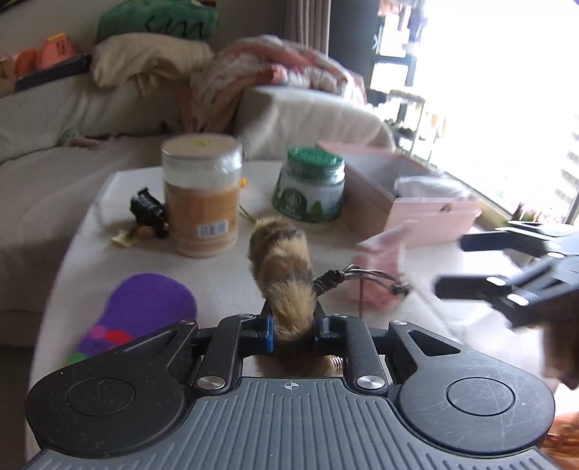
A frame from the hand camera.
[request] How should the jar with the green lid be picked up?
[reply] Grip its sides firmly and keep it upright.
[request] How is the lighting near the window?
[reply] It is very bright and washed out near the window.
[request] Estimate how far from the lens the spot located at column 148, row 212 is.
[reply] 0.265 m
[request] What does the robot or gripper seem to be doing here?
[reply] Probably handling or sorting items on a table.
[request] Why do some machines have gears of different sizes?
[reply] Different gear sizes let a machine trade speed for turning force.
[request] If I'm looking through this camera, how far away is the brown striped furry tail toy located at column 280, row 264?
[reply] 0.124 m
